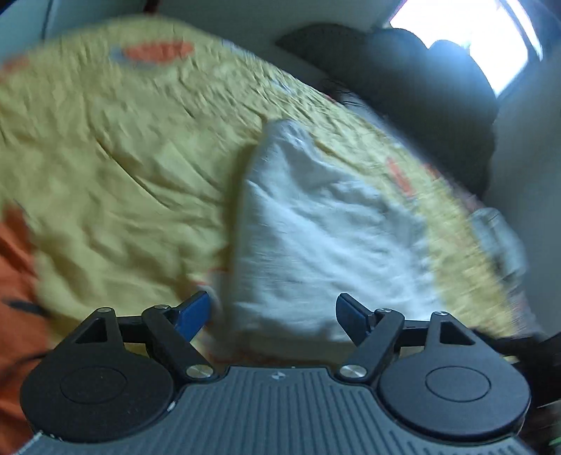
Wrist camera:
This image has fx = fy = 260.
Question: How much more distant from the viewpoint is the spot at (224, 132) than the bedspread at (116, 168) (millimetres)?
Answer: 107 mm

Question: Can you measure the dark headboard at (403, 70) to the bedspread at (116, 168) (millimetres)?
Answer: 1609 mm

Question: Please determine whether the spot at (171, 261) is closer to the camera than the dark headboard at (403, 70). Yes or no?
Answer: yes

Question: Give the 3D distance separating the spot at (224, 132) and the spot at (249, 358). Give it in millimetres.
Answer: 237 mm

Question: Report the depth value at the spot at (303, 95). Give it in millimetres.
Answer: 569 mm

Question: Tell me the distance between the camera and the spot at (63, 167). Give it in millimetres.
Answer: 143 mm

Question: How far from the spot at (136, 241) is the spot at (63, 167) (millimetres)?
Answer: 90 mm

